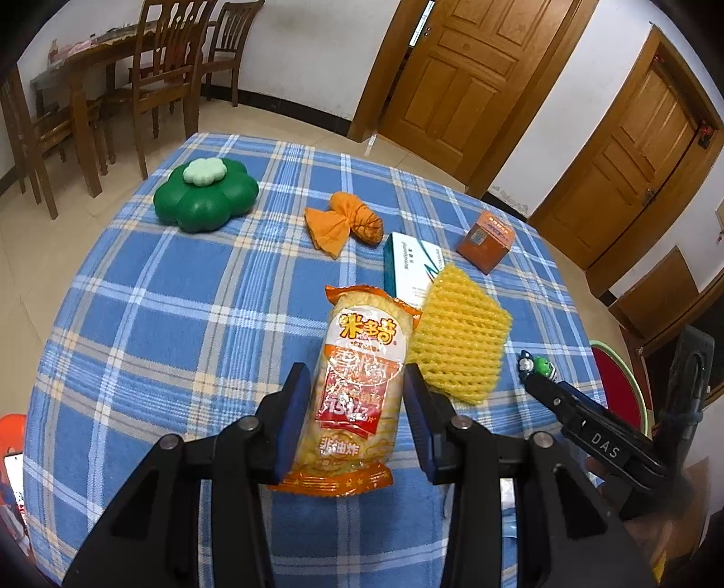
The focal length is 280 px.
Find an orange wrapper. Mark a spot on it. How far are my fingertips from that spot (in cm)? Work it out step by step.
Where the fingertips would meet: pixel (358, 371), depth ≈ 13.1 cm
Orange wrapper: pixel (344, 224), depth ≈ 22.7 cm
Ahead = object depth - fingertip depth = 22.7 - 13.1 = 9.6 cm
Right of the fingertips ≈ -1.2 cm
Down from the fingertips ≈ -9.7 cm
Straight-line distance = √(ahead² + right² + down²) = √(9.6² + (-1.2)² + (-9.7)²) = 13.7 cm
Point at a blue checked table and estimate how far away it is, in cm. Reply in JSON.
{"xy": [181, 294], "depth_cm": 16.3}
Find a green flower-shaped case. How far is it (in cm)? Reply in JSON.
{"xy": [206, 195], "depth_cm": 18.6}
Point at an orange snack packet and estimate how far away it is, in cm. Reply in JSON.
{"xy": [358, 389], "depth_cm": 10.8}
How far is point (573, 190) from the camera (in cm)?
143.6
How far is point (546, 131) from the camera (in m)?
1.117
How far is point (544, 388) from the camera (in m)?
0.164
